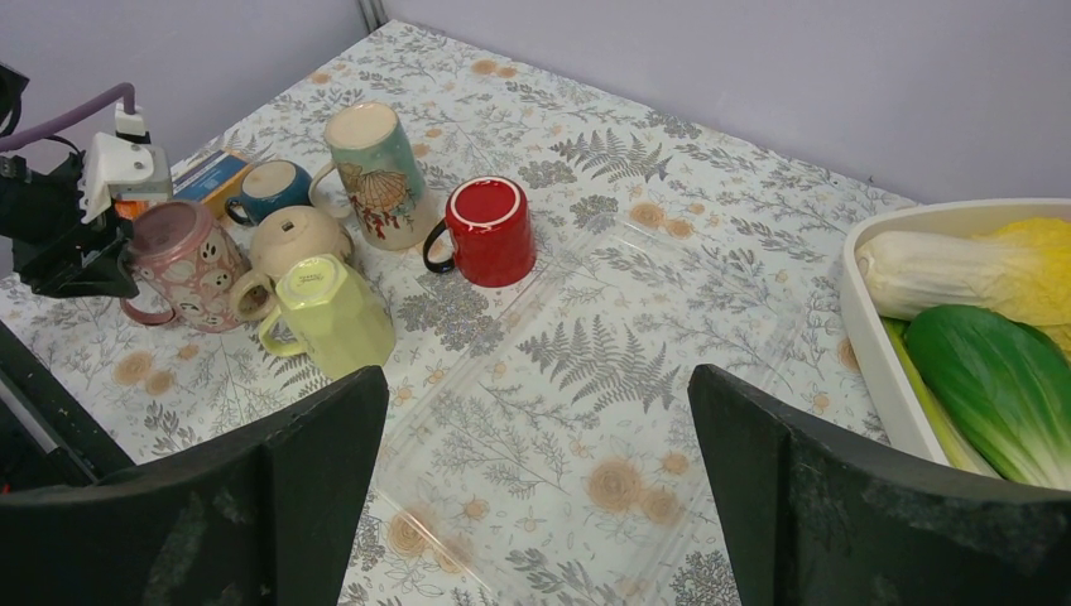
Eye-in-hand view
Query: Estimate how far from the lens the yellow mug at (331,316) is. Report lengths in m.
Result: 0.464
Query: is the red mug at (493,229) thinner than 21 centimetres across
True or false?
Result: true
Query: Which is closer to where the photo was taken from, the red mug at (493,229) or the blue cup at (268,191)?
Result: red mug
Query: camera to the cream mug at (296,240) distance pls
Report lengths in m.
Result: 0.525
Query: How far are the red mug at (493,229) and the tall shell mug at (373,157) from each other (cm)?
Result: 13.9
